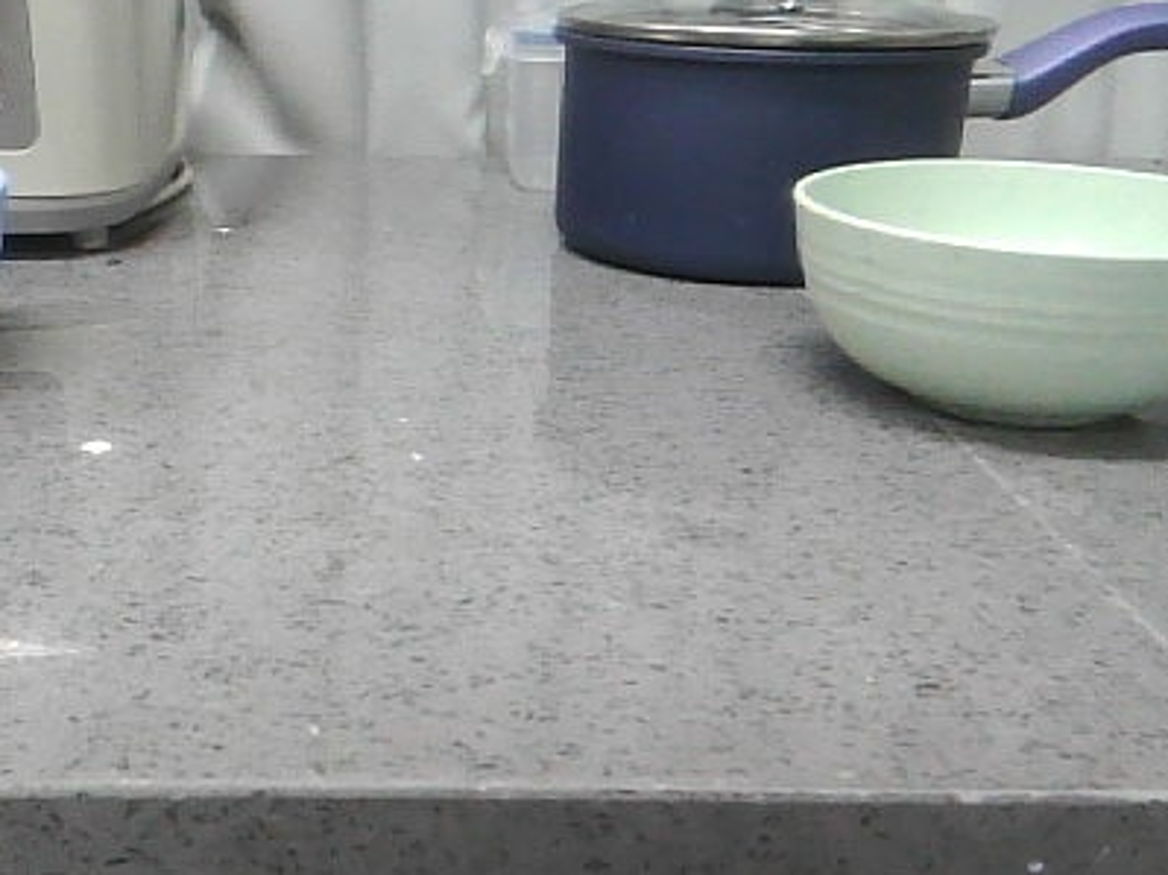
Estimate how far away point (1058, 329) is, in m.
0.36
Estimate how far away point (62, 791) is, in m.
0.24
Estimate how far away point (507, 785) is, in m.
0.24
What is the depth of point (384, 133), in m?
0.82
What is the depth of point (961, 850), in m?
0.25
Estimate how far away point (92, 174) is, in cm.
57.5
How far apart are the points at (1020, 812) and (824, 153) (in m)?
0.34
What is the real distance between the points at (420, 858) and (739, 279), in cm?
35.4
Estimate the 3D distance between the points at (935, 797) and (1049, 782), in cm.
1.9
